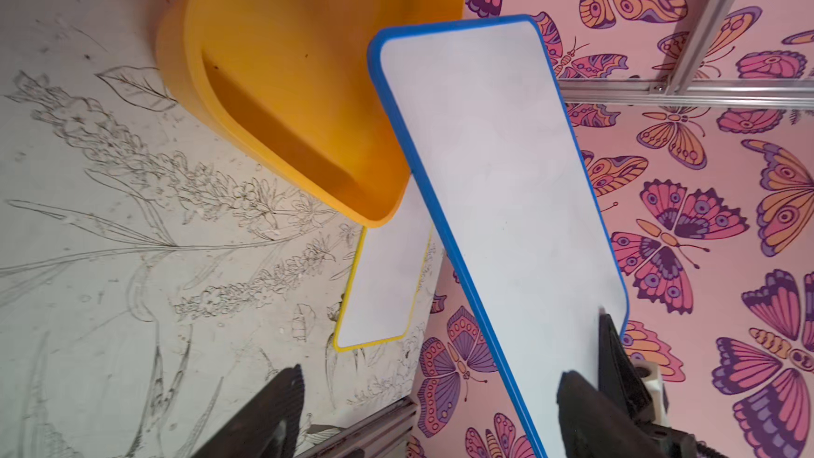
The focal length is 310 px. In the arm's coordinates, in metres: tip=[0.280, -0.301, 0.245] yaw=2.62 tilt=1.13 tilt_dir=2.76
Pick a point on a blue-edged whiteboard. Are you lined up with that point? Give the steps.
Blue-edged whiteboard: at (464, 82)
Where the gripper would land if it went straight down: (82, 241)
Offset right in the picture ~ 0.139 m
Offset up in the picture ~ 0.083 m
Picture right, in the arm's axes = (cos(yaw), sin(yaw)) = (cos(2.62), sin(2.62)) = (-0.867, 0.498)
Picture up, in the arm's axes = (-sin(yaw), cos(yaw)) = (-0.498, -0.867)
Move = offset right * picture right + offset up * picture up = 0.139 * (-0.867, 0.498) + 0.083 * (-0.498, -0.867) = (-0.162, -0.003) m
Target = tip + move = (0.280, -0.301) + (-0.162, -0.003) = (0.118, -0.304) m
Length of the move = sqrt((-0.162)**2 + (-0.003)**2) = 0.162 m
Lined up (within 0.02 m)? 0.162 >= 0.02, so no
